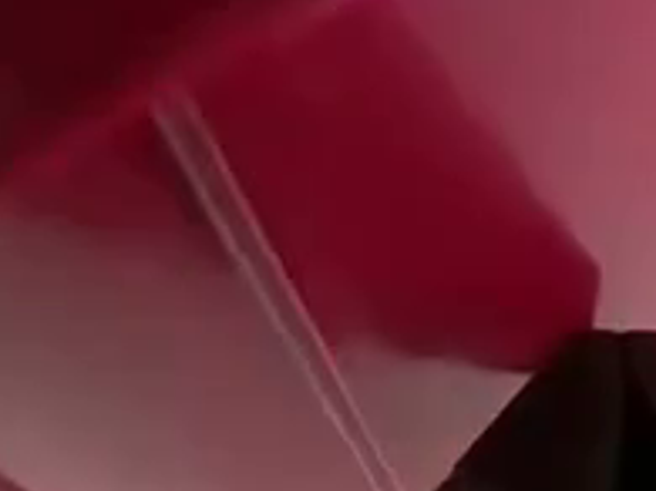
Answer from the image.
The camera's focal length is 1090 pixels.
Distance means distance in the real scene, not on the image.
> If I drew a straight line from the point at (365, 368) to the point at (65, 422), how long would it be? Reply in plain English.
Between the point at (365, 368) and the point at (65, 422), the distance is 2.5 cm.
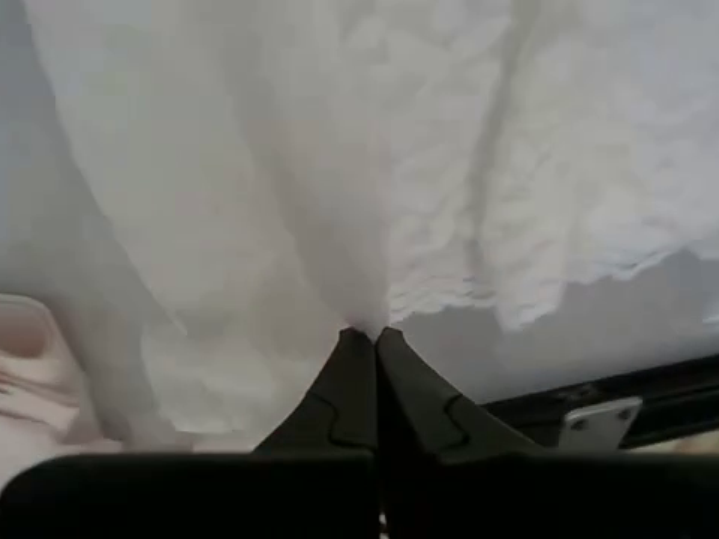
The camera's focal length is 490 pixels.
> If I drew a straight line from the point at (186, 39) to the point at (535, 439), how long would it be? Reply in plain English.
Between the point at (186, 39) and the point at (535, 439), the distance is 29.1 cm.
